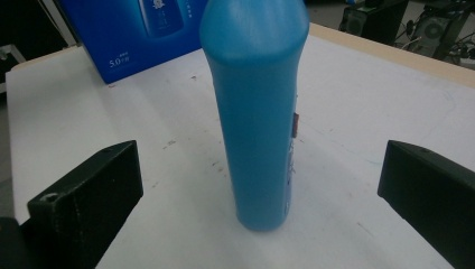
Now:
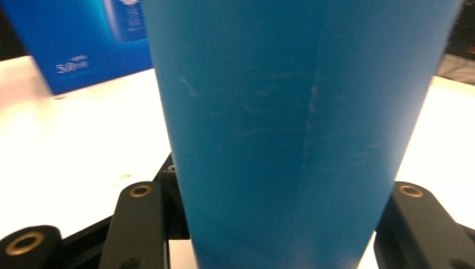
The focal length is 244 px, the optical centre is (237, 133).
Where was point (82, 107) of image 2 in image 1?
[130, 93]
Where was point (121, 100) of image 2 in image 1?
[158, 86]
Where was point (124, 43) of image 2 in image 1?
[156, 39]
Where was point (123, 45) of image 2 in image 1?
[155, 40]
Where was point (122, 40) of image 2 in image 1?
[154, 37]
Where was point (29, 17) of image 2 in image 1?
[90, 28]
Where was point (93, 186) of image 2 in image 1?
[153, 149]
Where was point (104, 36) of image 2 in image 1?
[141, 35]
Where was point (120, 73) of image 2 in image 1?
[154, 63]
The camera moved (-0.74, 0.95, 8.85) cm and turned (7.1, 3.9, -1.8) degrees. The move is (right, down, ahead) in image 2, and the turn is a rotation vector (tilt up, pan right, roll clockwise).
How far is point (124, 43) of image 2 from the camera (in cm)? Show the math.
In image 1: (156, 39)
Lens distortion: small
Without the rotation = (156, 39) rotated by (-7.1, -3.9, 1.8) degrees = (143, 68)
Disparity in y = 68 - 43 = 25 px
Pixels from centre = 68 - 133 = -65 px
Depth = (focal length · move down - pixels from centre · move ahead) / disparity = (244 · 0.95 - (-65) · 8.85) / 25 = (231.8 - (-575.25)) / 25 = 807.05 / 25 = 32.3 cm
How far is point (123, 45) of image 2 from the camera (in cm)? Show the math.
In image 1: (155, 40)
Lens distortion: small
Without the rotation = (155, 40) rotated by (-7.1, -3.9, 1.8) degrees = (142, 69)
Disparity in y = 69 - 45 = 24 px
Pixels from centre = 69 - 133 = -64 px
Depth = (focal length · move down - pixels from centre · move ahead) / disparity = (244 · 0.95 - (-64) · 8.85) / 24 = (231.8 - (-566.4)) / 24 = 798.2 / 24 = 33.3 cm
